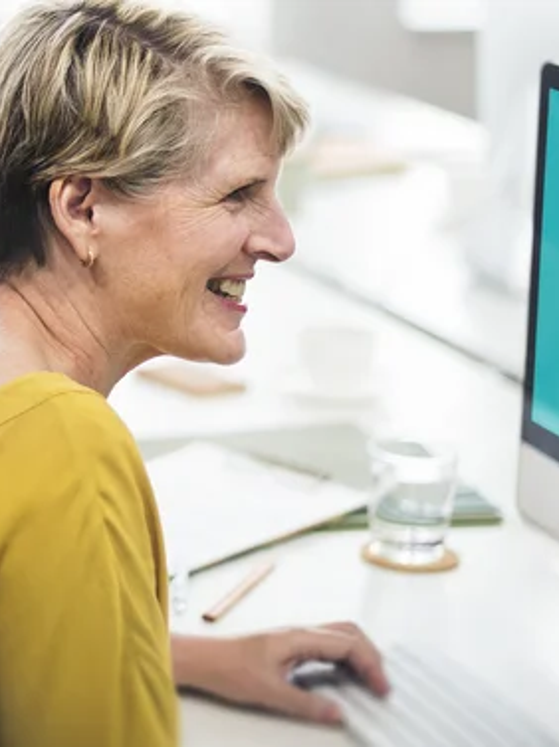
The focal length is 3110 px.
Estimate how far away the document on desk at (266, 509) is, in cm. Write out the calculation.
Opposite edges: (168, 569), (364, 492)
Real size parallel to the image plane: about 17.6 cm
Apparent size = sqrt((364 - 168)^2 + (569 - 492)^2) = 211 px
Distance = focal length * real size / apparent size = 3110 * 17.6 / 211 = 259.4 cm
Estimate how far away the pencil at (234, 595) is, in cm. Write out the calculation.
Opposite edges: (204, 621), (274, 561)
Real size parallel to the image plane: about 7.2 cm
Apparent size = sqrt((274 - 204)^2 + (621 - 561)^2) = 92 px
Distance = focal length * real size / apparent size = 3110 * 7.2 / 92 = 243.4 cm
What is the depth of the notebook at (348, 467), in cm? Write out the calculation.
Opposite edges: (142, 440), (503, 519)
Real size parallel to the image plane: about 32.3 cm
Apparent size = sqrt((503 - 142)^2 + (519 - 440)^2) = 370 px
Distance = focal length * real size / apparent size = 3110 * 32.3 / 370 = 271.5 cm
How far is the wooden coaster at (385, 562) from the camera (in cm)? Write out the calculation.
Opposite edges: (361, 556), (459, 561)
Real size parallel to the image plane: about 7.9 cm
Apparent size = sqrt((459 - 361)^2 + (561 - 556)^2) = 98 px
Distance = focal length * real size / apparent size = 3110 * 7.9 / 98 = 250.7 cm
